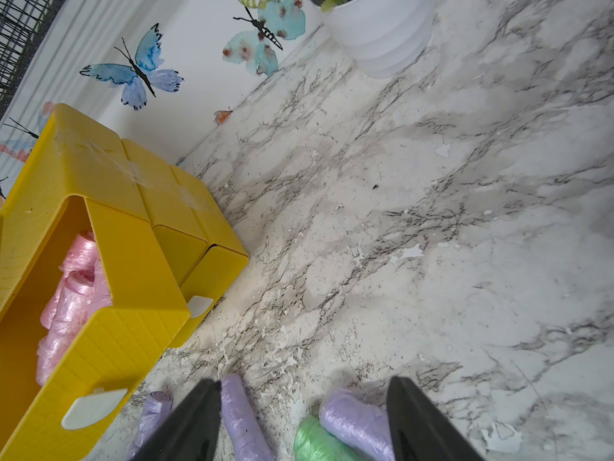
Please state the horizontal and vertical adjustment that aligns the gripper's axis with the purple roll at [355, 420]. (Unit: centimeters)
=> 5.1 cm right, 15.4 cm down.
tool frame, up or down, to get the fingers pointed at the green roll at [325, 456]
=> Down.
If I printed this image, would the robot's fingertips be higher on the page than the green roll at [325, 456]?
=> Yes.
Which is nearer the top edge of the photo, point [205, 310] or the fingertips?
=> Point [205, 310].
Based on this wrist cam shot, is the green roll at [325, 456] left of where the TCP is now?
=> No.
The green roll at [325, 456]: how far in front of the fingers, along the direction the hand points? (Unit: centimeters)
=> 7.8 cm.
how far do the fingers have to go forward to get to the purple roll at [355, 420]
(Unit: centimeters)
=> 8.8 cm.
